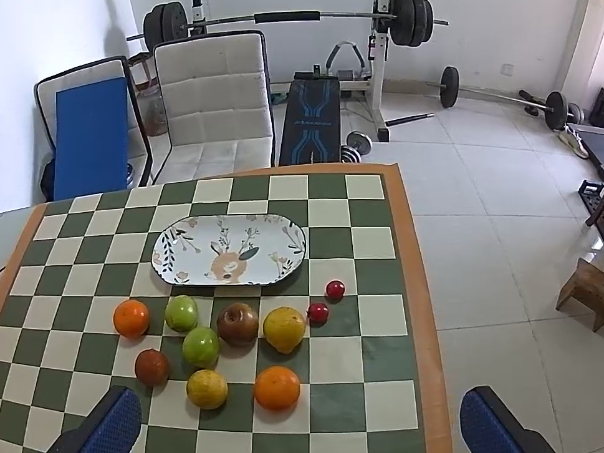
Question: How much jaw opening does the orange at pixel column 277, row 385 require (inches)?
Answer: roughly 2.6 in

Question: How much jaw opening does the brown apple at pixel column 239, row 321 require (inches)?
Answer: roughly 2.4 in

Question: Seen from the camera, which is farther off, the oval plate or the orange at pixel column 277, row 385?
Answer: the oval plate

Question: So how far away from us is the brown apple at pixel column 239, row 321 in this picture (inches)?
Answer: roughly 21.8 in

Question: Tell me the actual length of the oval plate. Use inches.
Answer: roughly 11.0 in

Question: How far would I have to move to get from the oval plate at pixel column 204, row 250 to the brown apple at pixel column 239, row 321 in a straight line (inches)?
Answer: roughly 7.8 in

